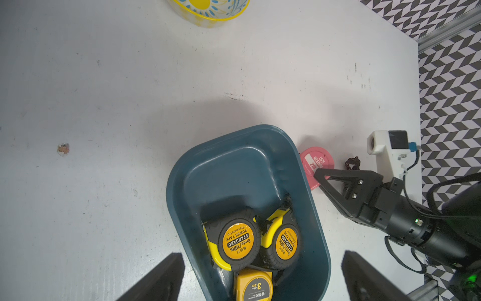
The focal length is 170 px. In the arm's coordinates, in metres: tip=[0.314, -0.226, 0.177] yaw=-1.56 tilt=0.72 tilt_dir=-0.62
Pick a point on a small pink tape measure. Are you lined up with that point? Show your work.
Small pink tape measure: at (316, 158)
Where the gripper would land, going straight down: (199, 207)
Gap right in the picture ≈ 0.192 m
Gap up in the picture ≈ 0.068 m
Picture right, in the arm's axes = (cos(yaw), sin(yaw)) = (cos(-1.56), sin(-1.56)) = (0.011, -1.000)
Picture up, in the arm's axes = (-sin(yaw), cos(yaw)) = (1.000, 0.011)
Move = gap right × picture right + gap up × picture up = 0.192 × (0.011, -1.000) + 0.068 × (1.000, 0.011) = (0.070, -0.191) m
Target = tip + move = (0.314, -0.226) + (0.070, -0.191) = (0.384, -0.417) m
Length of the move = √(0.070² + (-0.191)²) = 0.203 m
Lined up (within 0.02 m)? 0.203 ≥ 0.02, so no
